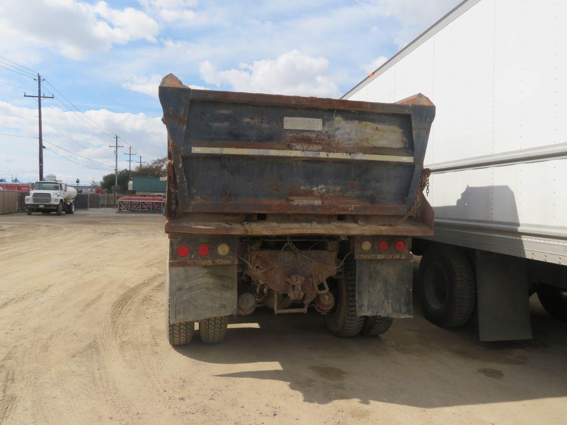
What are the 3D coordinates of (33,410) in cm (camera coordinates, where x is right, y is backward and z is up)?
(-197, -330, -156)

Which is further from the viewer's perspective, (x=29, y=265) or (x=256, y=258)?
(x=29, y=265)

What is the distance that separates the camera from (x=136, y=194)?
192 feet

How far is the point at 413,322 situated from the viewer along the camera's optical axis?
605 cm

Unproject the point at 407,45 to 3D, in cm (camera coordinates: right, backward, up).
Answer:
(192, -630, 258)

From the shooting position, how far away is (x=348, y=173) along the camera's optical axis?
14.4ft

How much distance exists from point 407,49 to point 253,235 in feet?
14.0

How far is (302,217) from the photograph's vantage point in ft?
14.3

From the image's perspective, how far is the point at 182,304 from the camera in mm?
4127

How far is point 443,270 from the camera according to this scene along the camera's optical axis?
226 inches

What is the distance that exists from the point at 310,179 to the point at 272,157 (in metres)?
0.47

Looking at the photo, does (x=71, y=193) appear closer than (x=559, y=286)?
No

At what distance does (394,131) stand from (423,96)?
1.64 feet

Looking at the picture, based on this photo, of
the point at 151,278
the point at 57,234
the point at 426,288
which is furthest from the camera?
the point at 57,234

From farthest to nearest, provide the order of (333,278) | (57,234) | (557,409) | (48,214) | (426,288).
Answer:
(48,214), (57,234), (426,288), (333,278), (557,409)

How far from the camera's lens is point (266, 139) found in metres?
4.15

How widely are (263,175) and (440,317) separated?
3448 millimetres

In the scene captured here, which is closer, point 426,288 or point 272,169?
point 272,169

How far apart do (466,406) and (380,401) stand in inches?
28.6

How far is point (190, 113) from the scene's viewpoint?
399 cm

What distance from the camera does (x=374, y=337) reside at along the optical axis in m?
5.31

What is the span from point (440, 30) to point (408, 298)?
3.58 metres

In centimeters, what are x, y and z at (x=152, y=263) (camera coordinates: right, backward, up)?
(-314, -997, -123)
